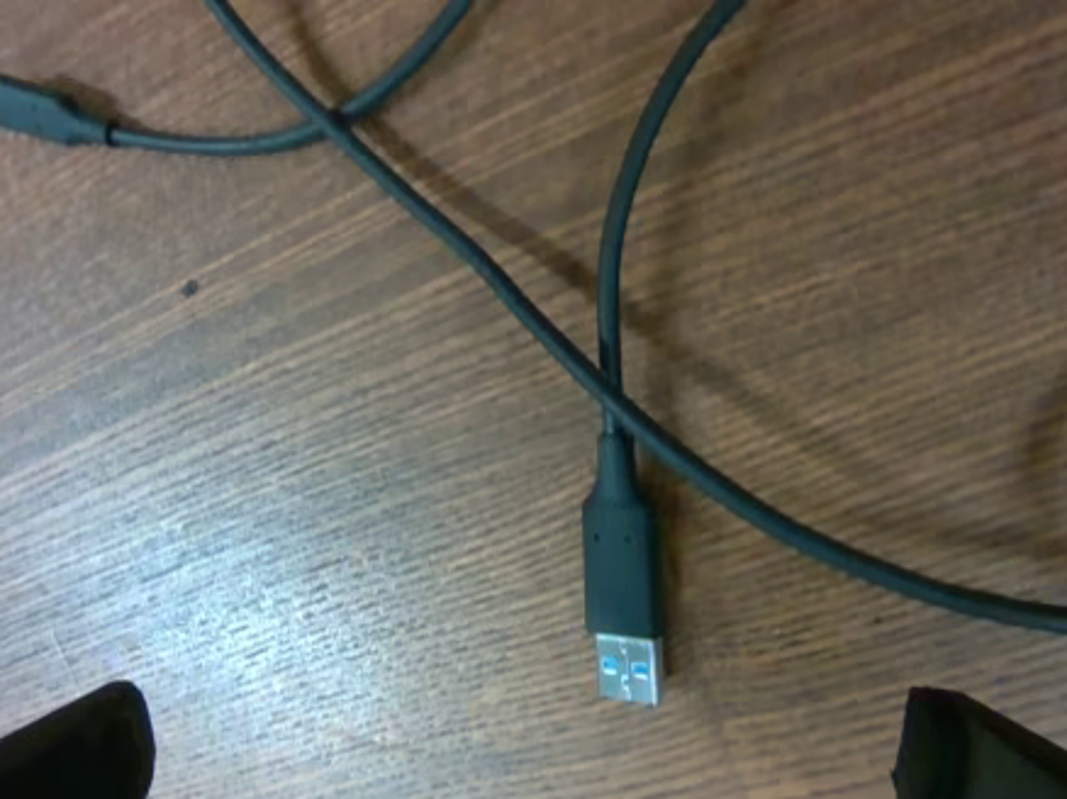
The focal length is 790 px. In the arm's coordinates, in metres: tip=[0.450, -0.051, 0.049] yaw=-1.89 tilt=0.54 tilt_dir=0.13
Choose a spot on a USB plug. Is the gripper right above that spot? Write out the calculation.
USB plug: at (624, 612)
Spot straight below the gripper: (607, 641)
Offset right in the image ≈ 0.003 m
Offset up in the image ≈ 0.005 m
Image right, in the arm's axes = (cos(yaw), sin(yaw)) = (cos(-1.89), sin(-1.89)) = (-0.314, -0.949)
Image up, in the arm's axes = (-sin(yaw), cos(yaw)) = (0.949, -0.314)
Move = offset right * image right + offset up * image up = 0.003 * (-0.314, -0.949) + 0.005 * (0.949, -0.314) = (0.004, -0.004) m
Goal = tip + move = (0.450, -0.051) + (0.004, -0.004) = (0.454, -0.055) m
Distance to move = sqrt(0.004^2 + (-0.004)^2) = 0.006 m
Lined up (within 0.02 m)? 0.006 < 0.02, so yes
